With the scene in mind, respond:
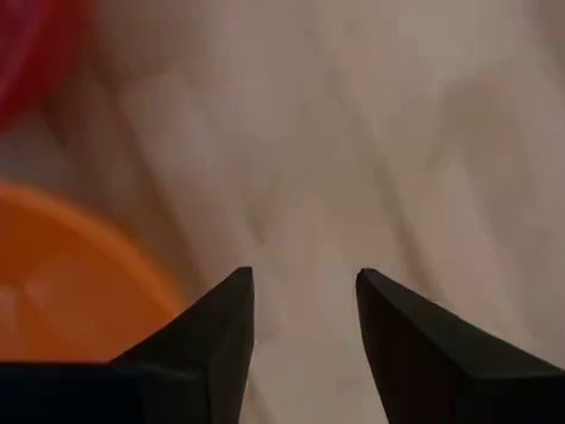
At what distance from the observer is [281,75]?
0.760 ft

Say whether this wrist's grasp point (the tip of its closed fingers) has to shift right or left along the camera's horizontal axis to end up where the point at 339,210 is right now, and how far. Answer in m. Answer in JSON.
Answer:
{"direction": "right", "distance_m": 0.030}

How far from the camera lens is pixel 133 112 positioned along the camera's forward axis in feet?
0.775

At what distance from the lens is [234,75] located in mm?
232

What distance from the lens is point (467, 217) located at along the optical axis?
24.6 cm

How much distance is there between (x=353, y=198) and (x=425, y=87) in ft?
0.258

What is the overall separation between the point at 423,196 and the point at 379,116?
0.188 ft

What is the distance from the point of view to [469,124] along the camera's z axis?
236 mm

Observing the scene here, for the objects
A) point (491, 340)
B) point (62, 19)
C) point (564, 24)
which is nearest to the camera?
point (491, 340)

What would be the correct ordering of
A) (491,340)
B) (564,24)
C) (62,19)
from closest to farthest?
(491,340) → (62,19) → (564,24)

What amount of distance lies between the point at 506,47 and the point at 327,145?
11.8 centimetres

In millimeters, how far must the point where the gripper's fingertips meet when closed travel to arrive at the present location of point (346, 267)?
148

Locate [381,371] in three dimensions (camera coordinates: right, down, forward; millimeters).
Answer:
(23, 36, 87)

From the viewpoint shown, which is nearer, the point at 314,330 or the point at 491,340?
the point at 491,340

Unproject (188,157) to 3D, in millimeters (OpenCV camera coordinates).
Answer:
(-60, -35, 241)

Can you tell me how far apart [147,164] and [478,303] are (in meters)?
0.235

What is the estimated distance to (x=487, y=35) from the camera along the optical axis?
0.743 ft

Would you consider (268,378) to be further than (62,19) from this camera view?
Yes

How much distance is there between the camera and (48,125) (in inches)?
9.38

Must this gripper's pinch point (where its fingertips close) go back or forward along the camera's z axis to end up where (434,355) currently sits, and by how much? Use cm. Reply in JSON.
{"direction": "back", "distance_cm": 4.4}

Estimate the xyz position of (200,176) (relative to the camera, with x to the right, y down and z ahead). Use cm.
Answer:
(-5.3, -2.3, 24.3)

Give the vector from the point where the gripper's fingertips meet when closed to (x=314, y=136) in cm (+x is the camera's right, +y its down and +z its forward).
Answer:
(1.3, -6.6, 12.8)

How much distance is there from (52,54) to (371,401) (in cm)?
27.5

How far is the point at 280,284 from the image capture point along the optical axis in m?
0.255

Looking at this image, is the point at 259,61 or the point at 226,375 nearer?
the point at 226,375

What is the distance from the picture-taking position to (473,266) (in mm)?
251

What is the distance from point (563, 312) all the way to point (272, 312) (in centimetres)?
19.2
